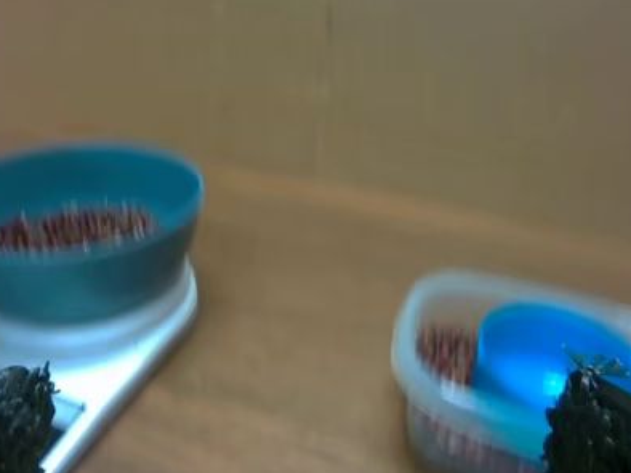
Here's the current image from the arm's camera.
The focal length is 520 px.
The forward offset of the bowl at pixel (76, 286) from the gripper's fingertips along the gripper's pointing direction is 6.5in.
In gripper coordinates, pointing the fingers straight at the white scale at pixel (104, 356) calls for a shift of 4.9in left and 5.7in down.
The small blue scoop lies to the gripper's right.
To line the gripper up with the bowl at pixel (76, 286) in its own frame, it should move 5.0in left and 3.4in down.
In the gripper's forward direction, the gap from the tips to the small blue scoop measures 7.1in.
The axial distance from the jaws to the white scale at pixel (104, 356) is 6.9in.
